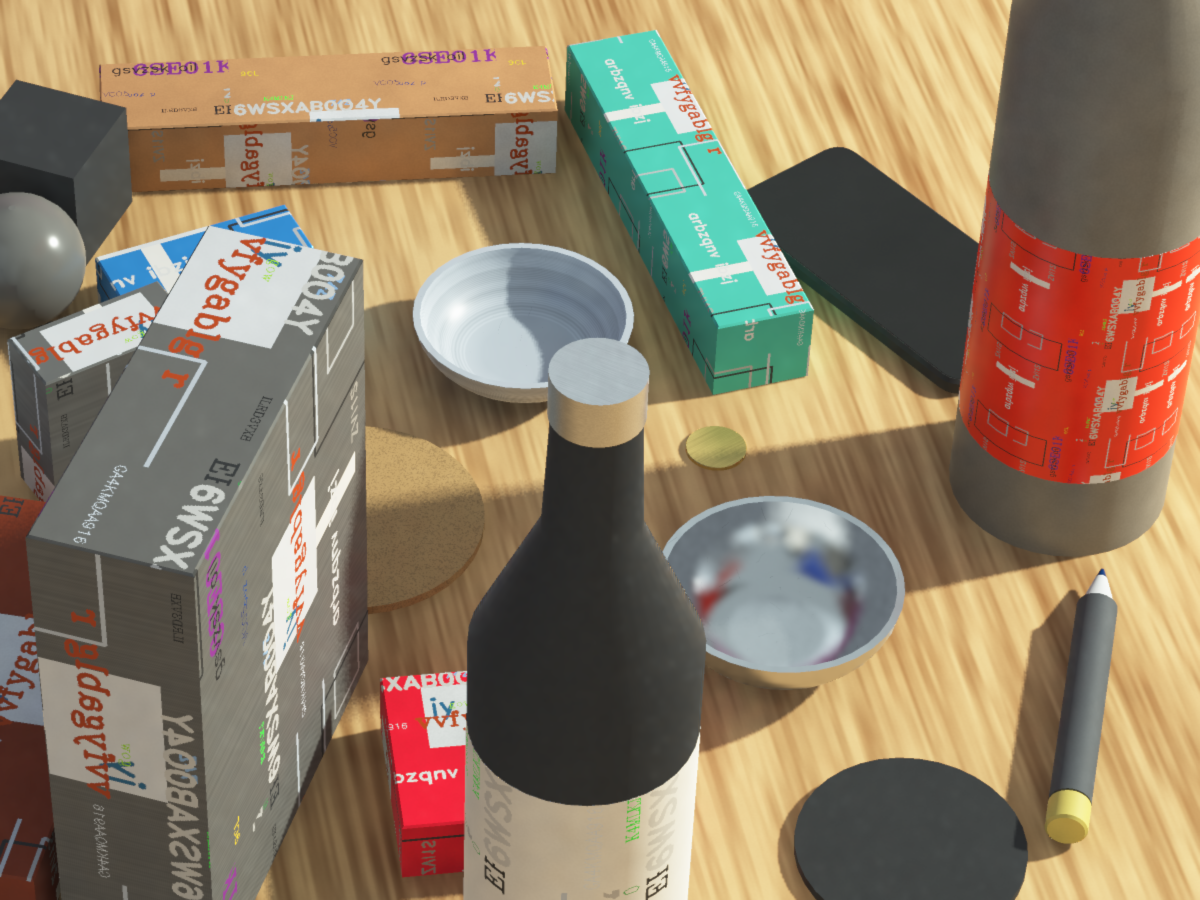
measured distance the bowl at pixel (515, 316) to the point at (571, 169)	11 cm
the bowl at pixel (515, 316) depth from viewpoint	158 cm
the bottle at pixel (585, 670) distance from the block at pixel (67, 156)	51 cm
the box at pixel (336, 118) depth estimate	163 cm
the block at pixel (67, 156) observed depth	158 cm
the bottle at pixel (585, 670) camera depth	116 cm
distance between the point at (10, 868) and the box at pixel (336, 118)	44 cm
